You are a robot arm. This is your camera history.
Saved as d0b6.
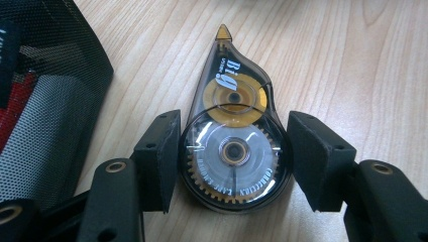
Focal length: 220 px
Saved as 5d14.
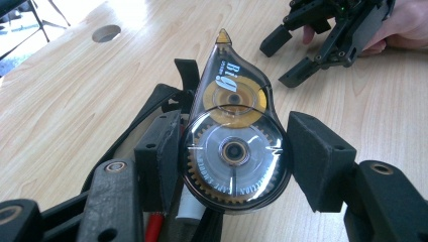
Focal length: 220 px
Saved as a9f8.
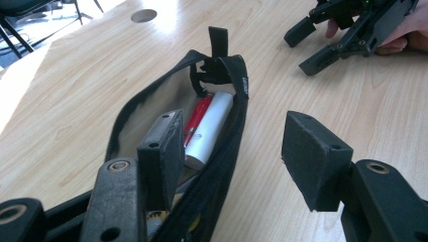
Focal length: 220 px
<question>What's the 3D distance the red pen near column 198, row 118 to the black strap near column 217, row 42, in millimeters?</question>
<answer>Roughly 79 mm.</answer>
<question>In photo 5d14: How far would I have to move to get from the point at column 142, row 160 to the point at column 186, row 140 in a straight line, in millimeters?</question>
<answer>Roughly 23 mm.</answer>
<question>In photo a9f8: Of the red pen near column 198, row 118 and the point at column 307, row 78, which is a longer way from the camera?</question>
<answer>The point at column 307, row 78.</answer>
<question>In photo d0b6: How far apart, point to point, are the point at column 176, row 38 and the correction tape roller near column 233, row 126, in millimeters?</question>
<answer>Roughly 81 mm.</answer>
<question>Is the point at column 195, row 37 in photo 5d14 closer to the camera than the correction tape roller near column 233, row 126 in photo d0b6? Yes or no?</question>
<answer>No.</answer>
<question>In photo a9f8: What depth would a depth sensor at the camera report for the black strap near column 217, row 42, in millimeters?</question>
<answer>Roughly 220 mm.</answer>
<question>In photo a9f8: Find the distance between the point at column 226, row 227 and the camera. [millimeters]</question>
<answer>Roughly 182 mm.</answer>
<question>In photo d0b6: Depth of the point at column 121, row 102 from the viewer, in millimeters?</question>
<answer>Roughly 121 mm.</answer>
